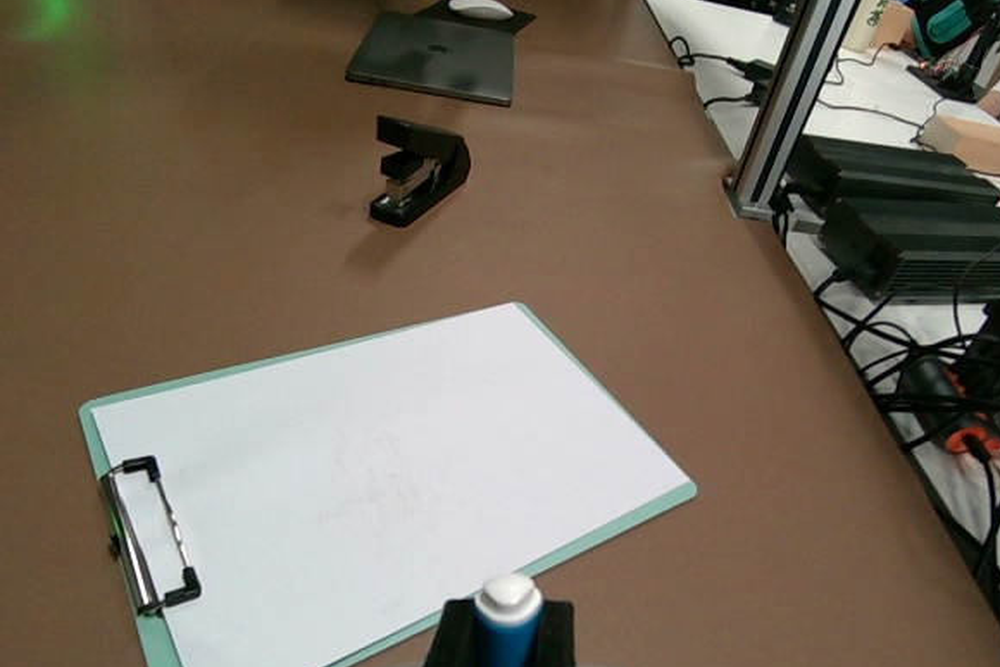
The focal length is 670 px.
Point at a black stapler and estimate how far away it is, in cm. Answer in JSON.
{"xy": [431, 166], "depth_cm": 62.5}
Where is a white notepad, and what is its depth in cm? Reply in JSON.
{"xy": [354, 481], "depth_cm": 38.3}
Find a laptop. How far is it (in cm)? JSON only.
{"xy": [419, 54], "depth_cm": 93.1}
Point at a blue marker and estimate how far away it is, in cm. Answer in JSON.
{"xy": [507, 605], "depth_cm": 14.4}
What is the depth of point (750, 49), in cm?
139.7
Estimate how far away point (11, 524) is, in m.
0.326
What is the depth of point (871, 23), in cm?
163.2
